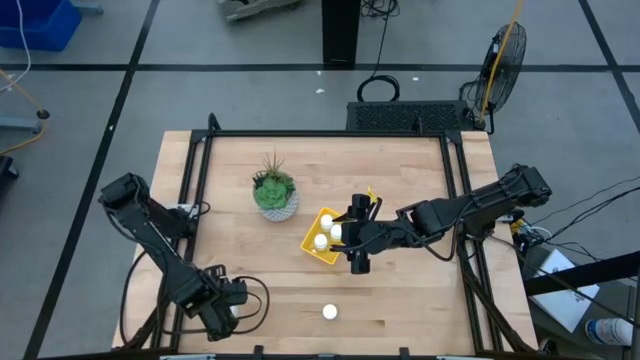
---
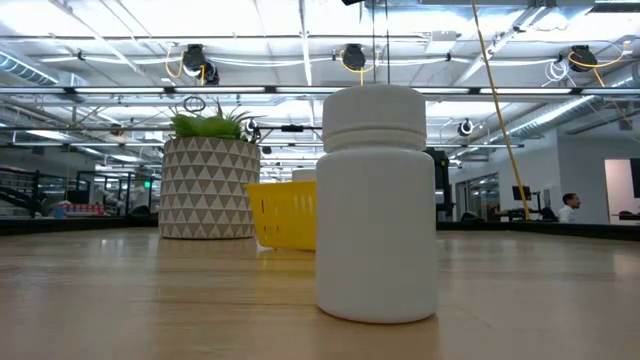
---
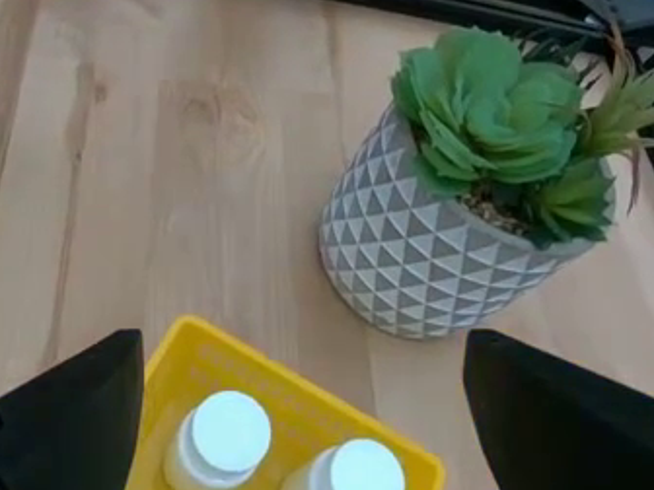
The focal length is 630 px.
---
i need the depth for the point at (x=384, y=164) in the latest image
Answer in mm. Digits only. 340
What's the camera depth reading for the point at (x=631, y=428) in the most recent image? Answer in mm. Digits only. 73
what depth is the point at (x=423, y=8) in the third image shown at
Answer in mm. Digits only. 593
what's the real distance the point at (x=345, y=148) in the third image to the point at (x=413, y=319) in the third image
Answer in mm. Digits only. 156
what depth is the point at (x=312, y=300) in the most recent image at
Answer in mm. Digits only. 403
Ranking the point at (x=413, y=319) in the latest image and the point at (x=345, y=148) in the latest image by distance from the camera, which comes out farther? point at (x=345, y=148) in the latest image
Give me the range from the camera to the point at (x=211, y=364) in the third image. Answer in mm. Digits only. 332
